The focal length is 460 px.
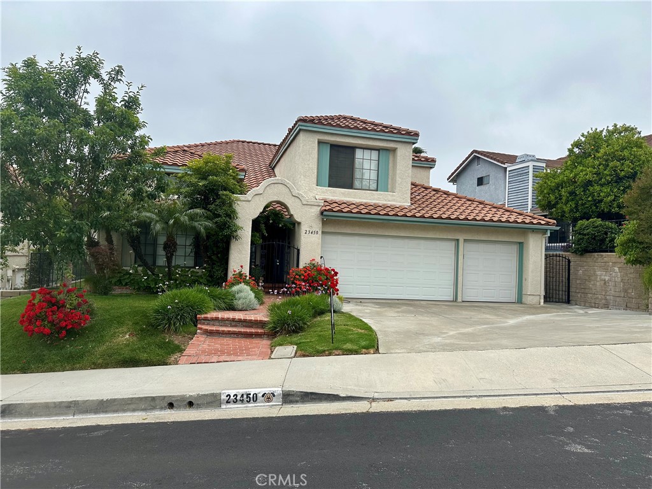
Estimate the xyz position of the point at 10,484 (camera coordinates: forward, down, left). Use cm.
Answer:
(432, 226, 297)

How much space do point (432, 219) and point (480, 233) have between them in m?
2.09

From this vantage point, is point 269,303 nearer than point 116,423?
No

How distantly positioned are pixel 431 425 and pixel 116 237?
12.7m

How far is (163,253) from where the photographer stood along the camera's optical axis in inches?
607

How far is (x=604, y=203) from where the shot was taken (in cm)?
1888

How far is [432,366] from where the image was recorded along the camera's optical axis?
7.39 m

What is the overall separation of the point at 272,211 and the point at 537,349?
9062 millimetres

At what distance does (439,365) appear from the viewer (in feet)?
24.4

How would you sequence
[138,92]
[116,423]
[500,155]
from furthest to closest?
[500,155] > [138,92] > [116,423]

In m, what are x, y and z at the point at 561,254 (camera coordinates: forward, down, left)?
(17.50, 0.38, -8.96)

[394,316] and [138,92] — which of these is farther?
[394,316]

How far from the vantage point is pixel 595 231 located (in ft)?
52.5

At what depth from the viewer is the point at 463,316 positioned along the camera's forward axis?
12.4 m

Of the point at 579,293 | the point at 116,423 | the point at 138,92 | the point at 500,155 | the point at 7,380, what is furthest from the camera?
the point at 500,155

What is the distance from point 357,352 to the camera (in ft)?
27.0

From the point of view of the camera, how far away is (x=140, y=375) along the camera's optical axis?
303 inches

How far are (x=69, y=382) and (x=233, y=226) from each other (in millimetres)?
6469

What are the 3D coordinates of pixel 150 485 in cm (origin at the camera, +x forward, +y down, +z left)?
(416, 218, 159)

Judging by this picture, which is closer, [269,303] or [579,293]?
[269,303]

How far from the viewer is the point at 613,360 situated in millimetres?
7566

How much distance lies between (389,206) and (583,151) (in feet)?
35.5

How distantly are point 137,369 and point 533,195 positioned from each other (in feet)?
79.0
